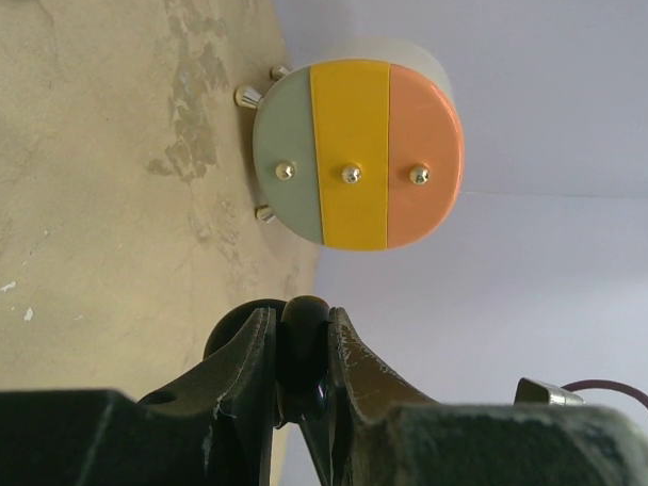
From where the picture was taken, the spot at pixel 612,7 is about 20.6 inches away.
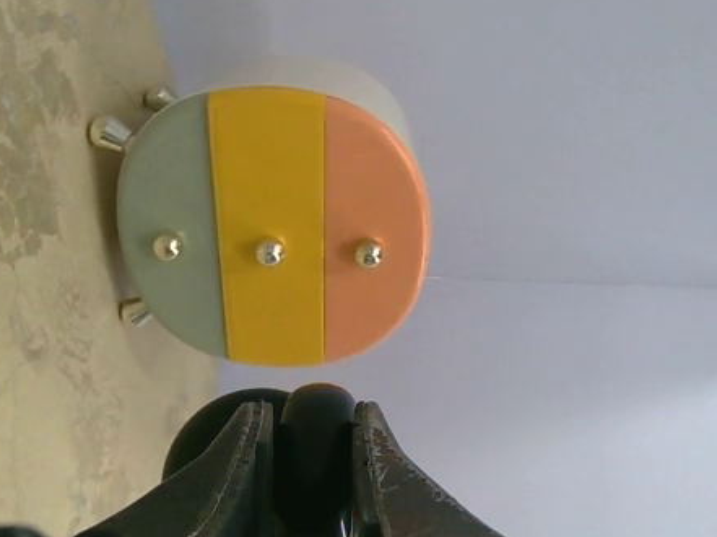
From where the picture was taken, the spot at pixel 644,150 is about 29.8 inches away.
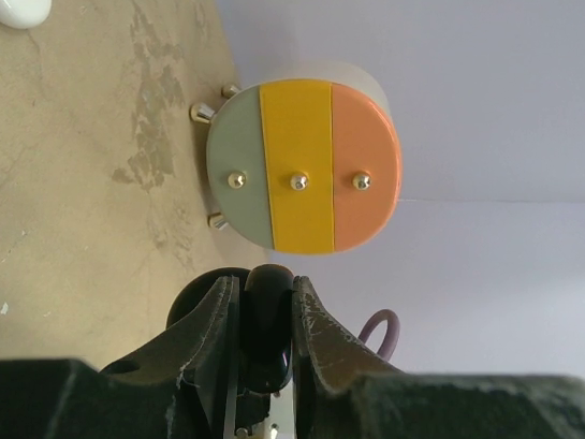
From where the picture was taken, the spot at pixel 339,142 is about 18.7 inches away.
